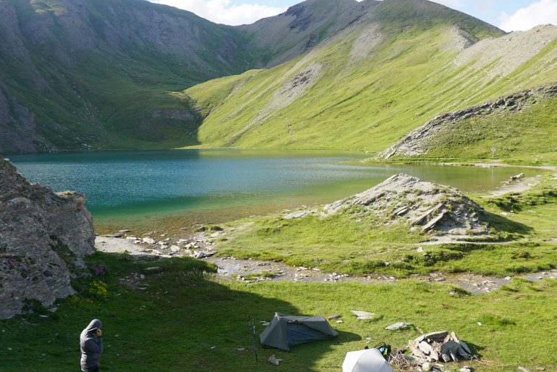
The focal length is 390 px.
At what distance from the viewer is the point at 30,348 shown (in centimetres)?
1916

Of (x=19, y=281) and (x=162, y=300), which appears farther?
(x=162, y=300)

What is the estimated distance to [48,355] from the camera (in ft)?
61.6

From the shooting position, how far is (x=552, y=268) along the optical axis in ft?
115

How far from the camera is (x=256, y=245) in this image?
45.8 m

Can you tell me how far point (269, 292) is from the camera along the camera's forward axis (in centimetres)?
3110

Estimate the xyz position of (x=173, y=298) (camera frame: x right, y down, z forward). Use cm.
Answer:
(-810, 870, 2962)

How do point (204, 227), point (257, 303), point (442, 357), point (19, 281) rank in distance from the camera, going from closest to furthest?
point (442, 357) < point (19, 281) < point (257, 303) < point (204, 227)

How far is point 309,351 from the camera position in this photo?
2140 centimetres

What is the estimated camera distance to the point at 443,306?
2708 cm

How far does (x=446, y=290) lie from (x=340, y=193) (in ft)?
165

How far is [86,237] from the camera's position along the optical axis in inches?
1467

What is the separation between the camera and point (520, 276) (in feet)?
110

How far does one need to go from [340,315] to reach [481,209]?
29.6 metres

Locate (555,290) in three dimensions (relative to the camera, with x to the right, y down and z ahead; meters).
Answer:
(19.84, 7.55, 29.55)

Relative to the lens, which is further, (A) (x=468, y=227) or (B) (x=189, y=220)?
(B) (x=189, y=220)

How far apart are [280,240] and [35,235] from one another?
26922mm

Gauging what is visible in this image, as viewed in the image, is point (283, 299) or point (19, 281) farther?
point (283, 299)

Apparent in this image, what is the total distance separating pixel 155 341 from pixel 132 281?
11690 millimetres

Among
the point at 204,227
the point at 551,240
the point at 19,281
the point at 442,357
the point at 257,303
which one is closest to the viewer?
the point at 442,357

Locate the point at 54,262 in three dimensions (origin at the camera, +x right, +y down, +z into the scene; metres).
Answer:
(-16.91, 5.80, 28.53)

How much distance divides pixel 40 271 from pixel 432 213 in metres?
38.9

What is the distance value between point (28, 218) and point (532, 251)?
44645 millimetres
